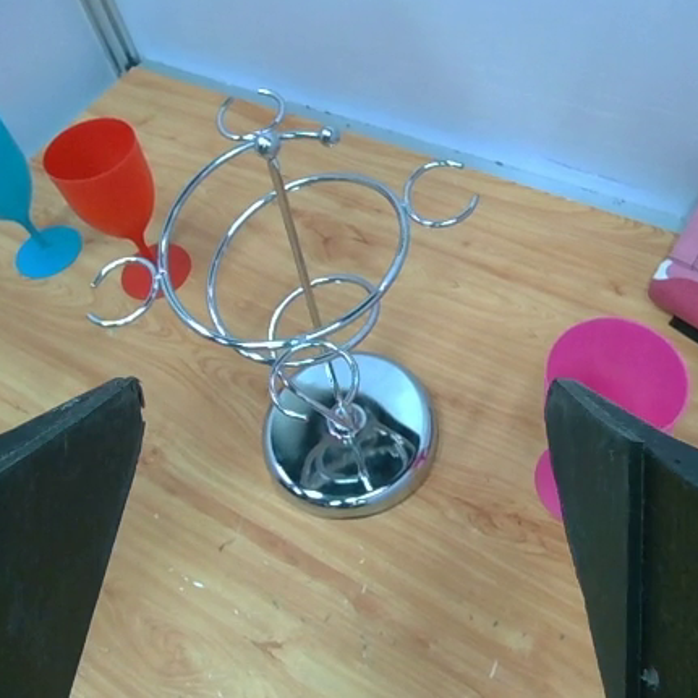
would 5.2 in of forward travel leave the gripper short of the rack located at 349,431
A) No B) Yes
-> B
